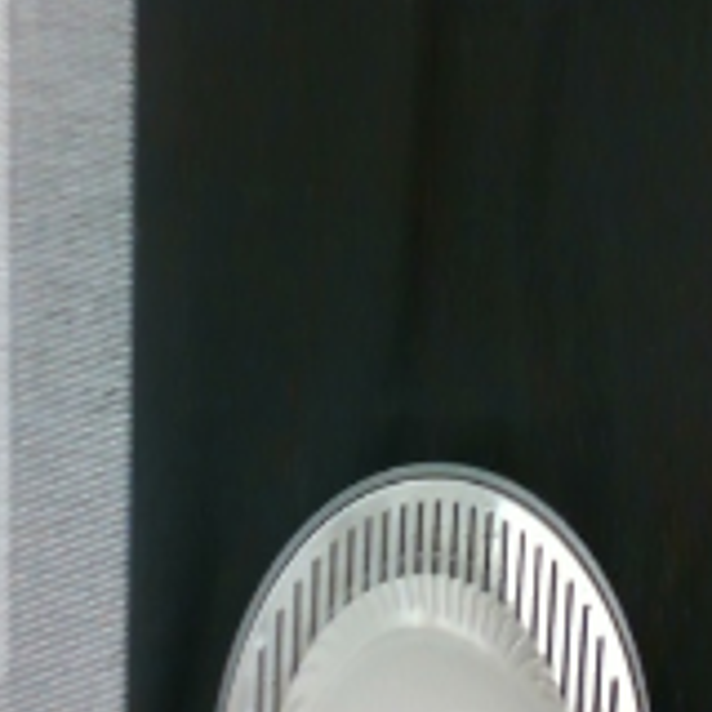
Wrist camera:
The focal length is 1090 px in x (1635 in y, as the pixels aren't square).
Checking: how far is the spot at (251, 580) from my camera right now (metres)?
About 0.384 metres.
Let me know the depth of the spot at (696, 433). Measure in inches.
Roughly 15.3 inches from the viewpoint.
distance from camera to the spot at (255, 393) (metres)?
About 0.379 metres from the camera.
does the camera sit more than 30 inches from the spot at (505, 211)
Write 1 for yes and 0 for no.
0
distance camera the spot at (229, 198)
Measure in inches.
I'd estimate 14.6 inches.
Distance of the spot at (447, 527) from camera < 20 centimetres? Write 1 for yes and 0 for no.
0
